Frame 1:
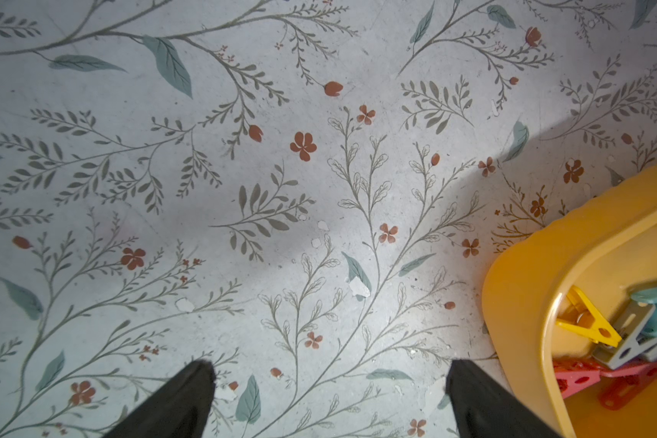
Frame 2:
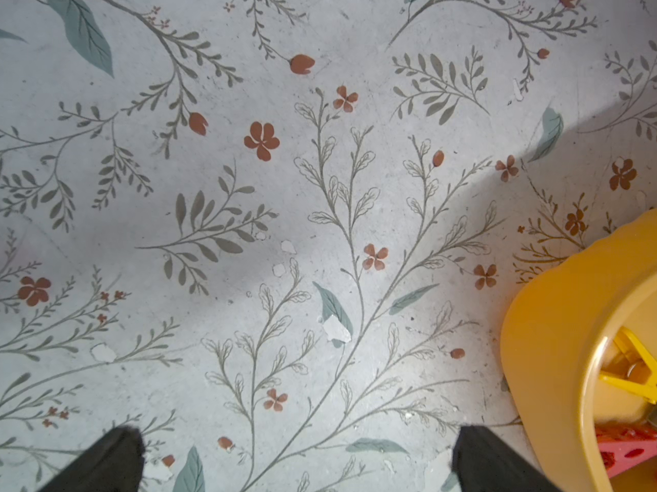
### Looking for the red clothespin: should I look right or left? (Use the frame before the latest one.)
right

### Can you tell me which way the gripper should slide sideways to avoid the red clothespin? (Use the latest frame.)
left

